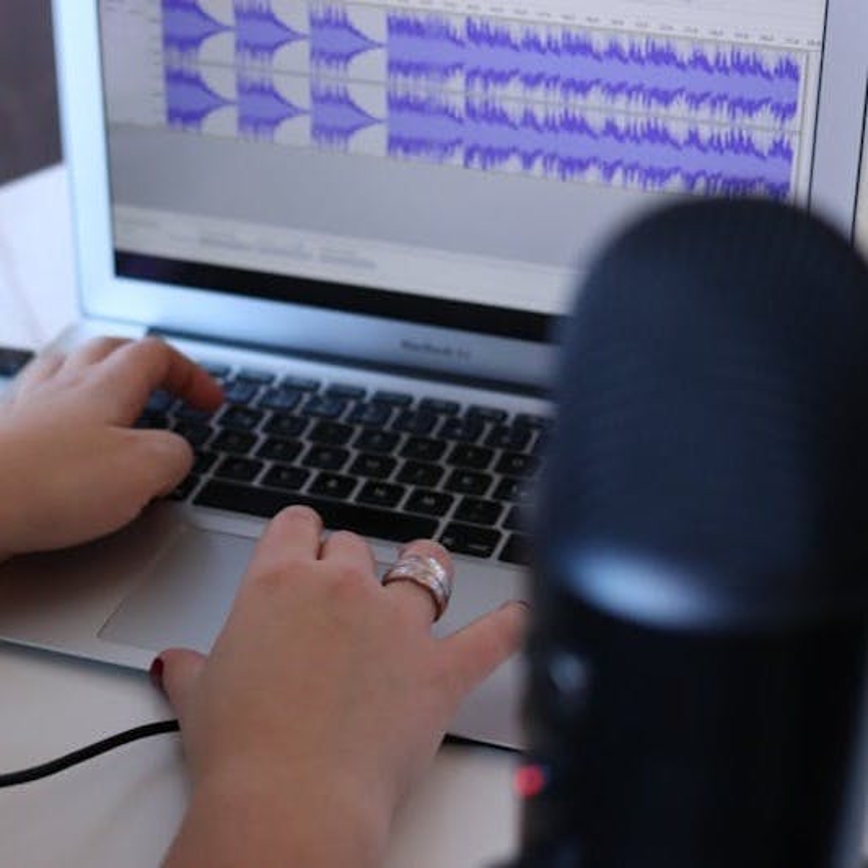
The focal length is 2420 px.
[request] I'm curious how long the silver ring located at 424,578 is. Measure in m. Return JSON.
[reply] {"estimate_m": 0.021}
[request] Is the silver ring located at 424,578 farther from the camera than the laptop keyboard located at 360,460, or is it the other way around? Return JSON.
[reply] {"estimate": "laptop keyboard"}
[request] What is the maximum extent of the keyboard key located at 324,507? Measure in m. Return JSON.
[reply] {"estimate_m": 0.089}
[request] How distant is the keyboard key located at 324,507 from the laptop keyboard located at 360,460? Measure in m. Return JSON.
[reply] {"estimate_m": 0.037}
